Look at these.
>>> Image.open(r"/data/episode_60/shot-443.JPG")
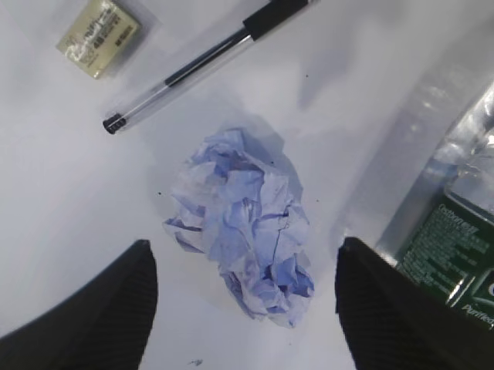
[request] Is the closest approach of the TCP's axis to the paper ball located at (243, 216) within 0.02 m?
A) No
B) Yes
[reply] B
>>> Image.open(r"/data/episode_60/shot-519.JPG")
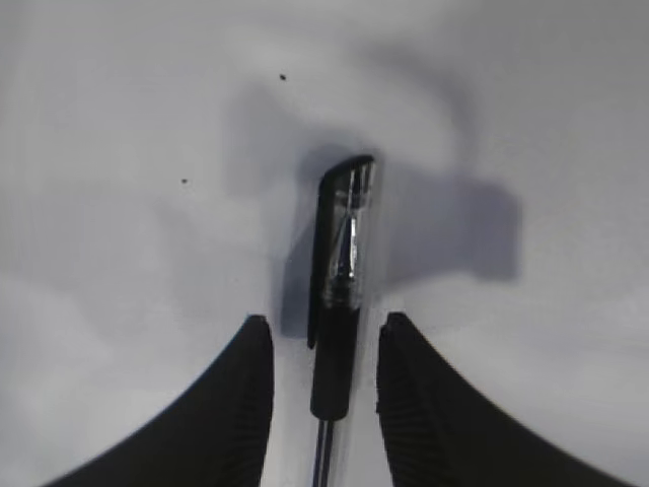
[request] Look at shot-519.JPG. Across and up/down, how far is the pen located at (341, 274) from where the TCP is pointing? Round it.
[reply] right 0.00 m / up 0.01 m
